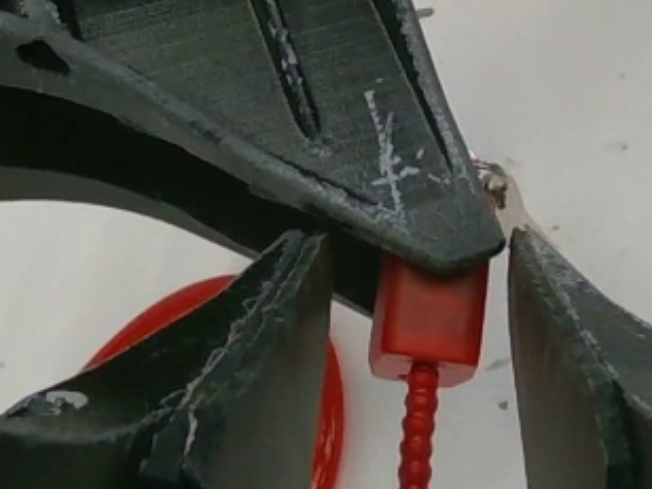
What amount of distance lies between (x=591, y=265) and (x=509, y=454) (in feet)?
0.247

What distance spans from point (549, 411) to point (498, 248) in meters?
0.039

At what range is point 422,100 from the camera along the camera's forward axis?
142mm

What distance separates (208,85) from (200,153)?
1.2 cm

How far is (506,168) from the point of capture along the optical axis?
35.3cm

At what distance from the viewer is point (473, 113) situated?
1.241 ft

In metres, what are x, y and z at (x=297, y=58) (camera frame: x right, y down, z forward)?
(-0.005, -0.033, 0.144)

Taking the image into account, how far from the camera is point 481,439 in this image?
0.304 meters

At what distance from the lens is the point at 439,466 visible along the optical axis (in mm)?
310

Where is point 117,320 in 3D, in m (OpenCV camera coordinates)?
(-0.110, 0.039, 0.463)

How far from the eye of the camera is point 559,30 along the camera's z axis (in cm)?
37.0

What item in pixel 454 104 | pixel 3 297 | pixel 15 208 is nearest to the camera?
pixel 454 104

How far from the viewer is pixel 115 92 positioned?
0.460ft

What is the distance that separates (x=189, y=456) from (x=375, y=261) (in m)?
0.104

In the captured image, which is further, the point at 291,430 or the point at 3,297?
the point at 3,297

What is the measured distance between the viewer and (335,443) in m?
0.335

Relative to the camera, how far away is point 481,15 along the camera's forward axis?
40.6cm

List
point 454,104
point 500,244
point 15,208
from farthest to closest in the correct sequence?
point 15,208, point 454,104, point 500,244

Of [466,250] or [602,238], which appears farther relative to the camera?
[602,238]

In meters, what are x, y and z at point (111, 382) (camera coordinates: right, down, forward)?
(-0.021, 0.013, 0.085)

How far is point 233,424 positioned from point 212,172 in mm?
105

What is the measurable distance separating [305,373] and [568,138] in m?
0.245

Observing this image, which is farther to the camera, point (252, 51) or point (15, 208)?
point (15, 208)
